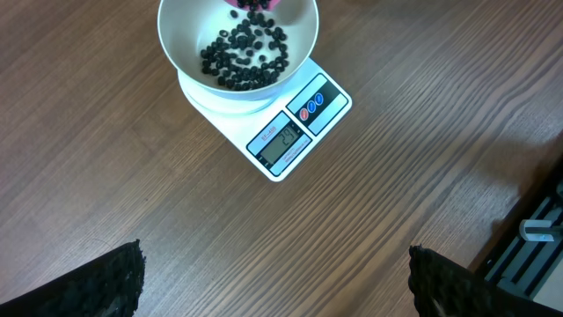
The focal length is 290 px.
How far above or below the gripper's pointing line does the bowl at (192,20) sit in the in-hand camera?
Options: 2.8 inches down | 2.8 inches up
2.8 inches up
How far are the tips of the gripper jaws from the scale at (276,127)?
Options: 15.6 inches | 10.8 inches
10.8 inches
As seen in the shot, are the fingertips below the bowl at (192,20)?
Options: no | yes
yes
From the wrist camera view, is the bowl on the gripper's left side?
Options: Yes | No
Yes
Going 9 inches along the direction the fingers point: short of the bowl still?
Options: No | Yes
Yes
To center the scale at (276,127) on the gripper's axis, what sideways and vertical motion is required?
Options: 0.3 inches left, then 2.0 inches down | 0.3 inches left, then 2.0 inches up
0.3 inches left, then 2.0 inches down
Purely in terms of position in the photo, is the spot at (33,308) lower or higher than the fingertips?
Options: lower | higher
lower
